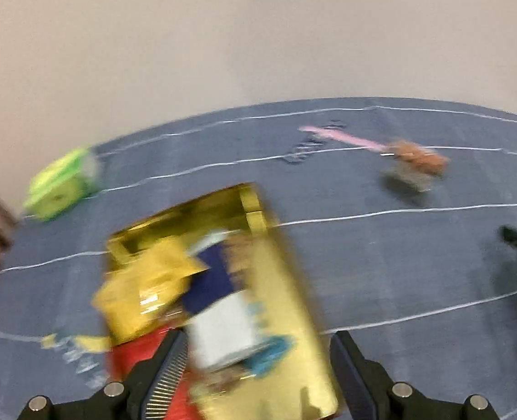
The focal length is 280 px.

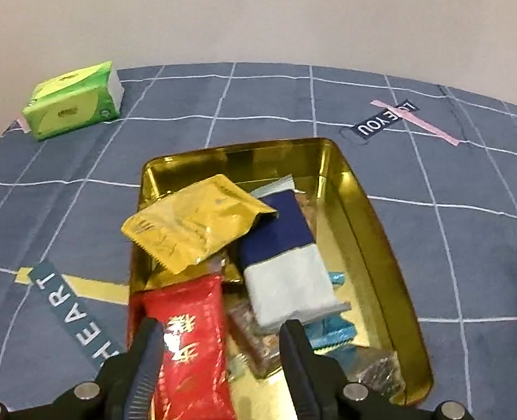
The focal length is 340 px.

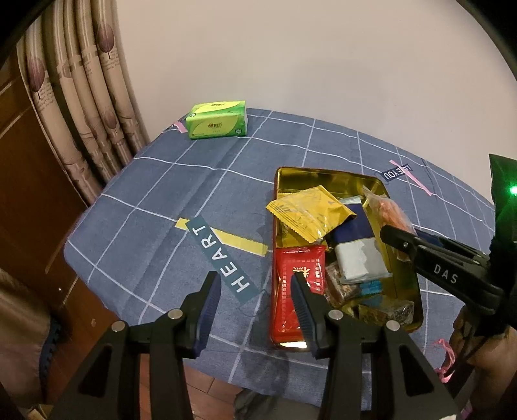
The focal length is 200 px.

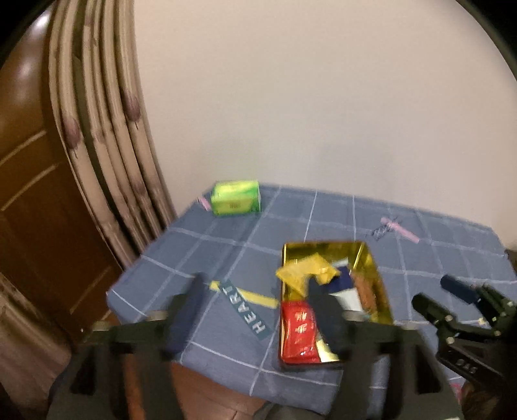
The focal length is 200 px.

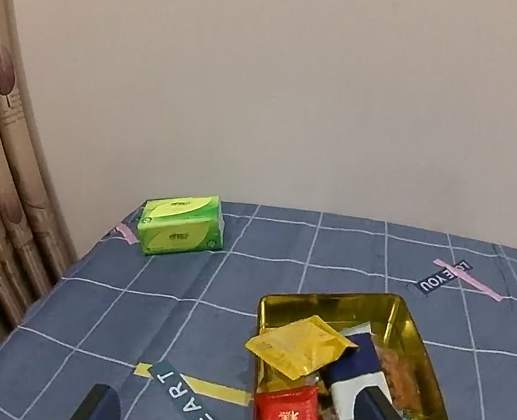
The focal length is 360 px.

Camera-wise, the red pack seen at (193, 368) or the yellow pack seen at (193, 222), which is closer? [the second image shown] the red pack
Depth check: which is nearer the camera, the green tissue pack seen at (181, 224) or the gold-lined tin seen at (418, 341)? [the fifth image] the gold-lined tin
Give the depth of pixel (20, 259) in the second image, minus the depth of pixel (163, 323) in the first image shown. 4.7 centimeters
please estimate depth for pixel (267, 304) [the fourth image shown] 33.1 centimeters
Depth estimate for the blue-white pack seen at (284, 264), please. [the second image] 22.1 centimeters
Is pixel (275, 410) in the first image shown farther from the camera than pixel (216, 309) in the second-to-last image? no
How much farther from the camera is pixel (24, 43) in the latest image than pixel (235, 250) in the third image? 46.3 centimeters
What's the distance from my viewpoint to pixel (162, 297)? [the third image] 21.3 centimeters
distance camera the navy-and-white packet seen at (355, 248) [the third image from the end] 20.7 centimeters
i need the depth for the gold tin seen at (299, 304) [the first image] 24.6 centimeters
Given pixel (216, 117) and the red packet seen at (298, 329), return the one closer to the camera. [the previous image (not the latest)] the red packet seen at (298, 329)
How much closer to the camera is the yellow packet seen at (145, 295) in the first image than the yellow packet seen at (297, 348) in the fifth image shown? 10.9 centimeters
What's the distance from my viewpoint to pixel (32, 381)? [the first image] 21.3 centimeters
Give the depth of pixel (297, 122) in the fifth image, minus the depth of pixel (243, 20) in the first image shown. 24.5 centimeters
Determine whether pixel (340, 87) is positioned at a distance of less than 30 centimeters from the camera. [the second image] no
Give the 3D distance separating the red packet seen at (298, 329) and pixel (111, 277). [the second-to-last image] 95.0 centimeters
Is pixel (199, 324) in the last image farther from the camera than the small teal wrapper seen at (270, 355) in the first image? yes
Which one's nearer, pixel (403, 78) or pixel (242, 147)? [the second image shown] pixel (242, 147)
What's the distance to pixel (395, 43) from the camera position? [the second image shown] 47.0 centimeters
